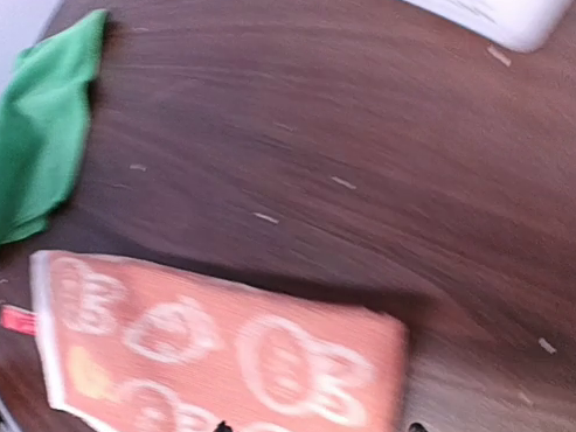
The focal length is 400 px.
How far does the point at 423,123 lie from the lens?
0.193 m

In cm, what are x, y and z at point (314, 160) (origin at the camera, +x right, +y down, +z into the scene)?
(1.5, -3.0, 21.6)

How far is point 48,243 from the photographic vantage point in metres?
0.319

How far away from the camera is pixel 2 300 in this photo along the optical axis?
34.7cm

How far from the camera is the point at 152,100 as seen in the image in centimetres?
29.1

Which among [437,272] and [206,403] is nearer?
[437,272]

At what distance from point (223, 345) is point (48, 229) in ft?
0.776

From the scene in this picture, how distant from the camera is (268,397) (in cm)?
18.1

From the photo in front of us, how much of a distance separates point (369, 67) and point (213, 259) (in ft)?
0.475

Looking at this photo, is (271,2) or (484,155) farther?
(271,2)

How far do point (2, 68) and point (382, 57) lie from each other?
580 millimetres

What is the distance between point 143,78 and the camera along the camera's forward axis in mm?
305

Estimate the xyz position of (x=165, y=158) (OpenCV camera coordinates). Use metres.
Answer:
(-0.086, -0.041, 0.268)

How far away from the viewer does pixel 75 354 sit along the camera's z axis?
237 mm

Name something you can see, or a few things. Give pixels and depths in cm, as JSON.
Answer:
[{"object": "green towel", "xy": [40, 137], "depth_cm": 34.6}, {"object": "orange towel", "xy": [201, 352], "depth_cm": 20.2}]

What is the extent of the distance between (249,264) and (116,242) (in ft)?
0.390

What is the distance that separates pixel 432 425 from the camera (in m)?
0.158

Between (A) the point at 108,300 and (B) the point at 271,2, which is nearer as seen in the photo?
(A) the point at 108,300
